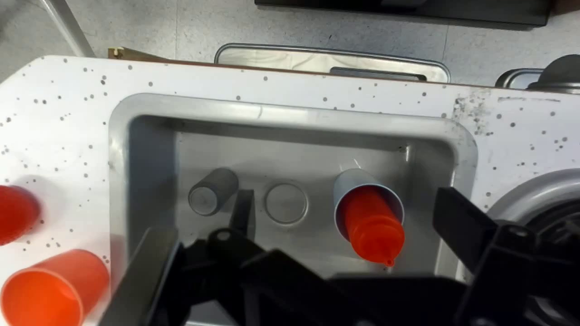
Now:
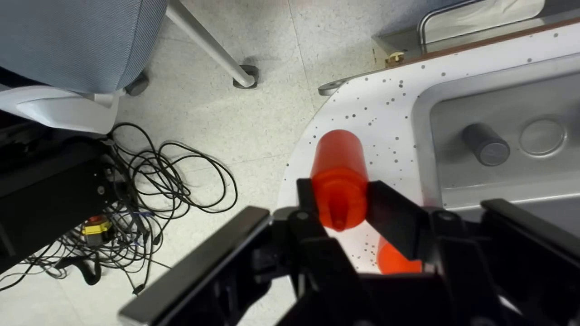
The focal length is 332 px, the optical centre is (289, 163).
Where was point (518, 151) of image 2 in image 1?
[262, 213]
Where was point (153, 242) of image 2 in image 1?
out of view
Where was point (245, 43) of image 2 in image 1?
[120, 42]
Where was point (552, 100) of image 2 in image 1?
[300, 166]
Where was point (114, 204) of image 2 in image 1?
out of view
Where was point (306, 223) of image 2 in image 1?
on the gripper
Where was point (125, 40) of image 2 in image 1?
out of view
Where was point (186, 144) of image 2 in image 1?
hidden
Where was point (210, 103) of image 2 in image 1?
hidden
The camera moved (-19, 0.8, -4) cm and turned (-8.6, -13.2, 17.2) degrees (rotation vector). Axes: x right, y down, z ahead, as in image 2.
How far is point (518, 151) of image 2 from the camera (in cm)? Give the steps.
In image 1: (262, 213)
Lens distortion: small
With the camera's turn undone = (262, 213) rotated by (8.6, 13.2, -17.2) degrees = (346, 158)
Shift in x = 346 - 518 = -172 px
Pixels from centre = 346 - 289 = 57 px
Depth = (focal length · move right - pixels from centre · move ahead) / shift = (332 · (-19) - 57 · (-4)) / (-172) = (-6308 - (-228)) / (-172) = -6080 / (-172) = 35.3 cm
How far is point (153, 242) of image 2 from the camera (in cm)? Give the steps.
In image 1: out of view, so can't triangulate
Estimated depth ≈ 123.8 cm
